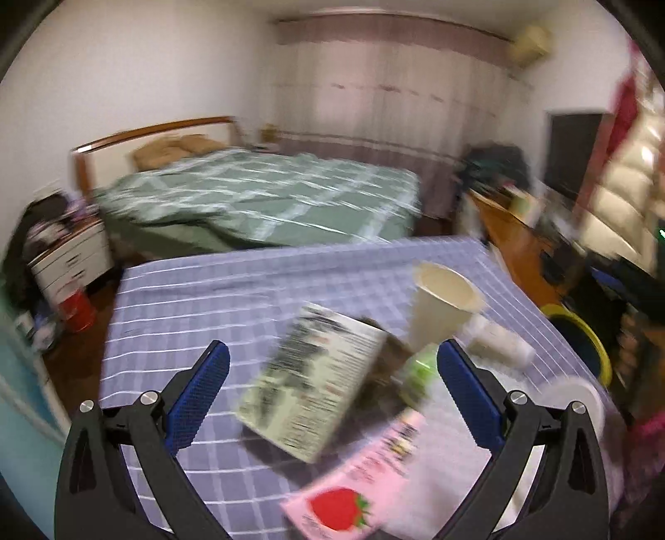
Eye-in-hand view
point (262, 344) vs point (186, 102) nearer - Point (262, 344).
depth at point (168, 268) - 13 inches.
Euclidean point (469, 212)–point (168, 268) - 77 inches.
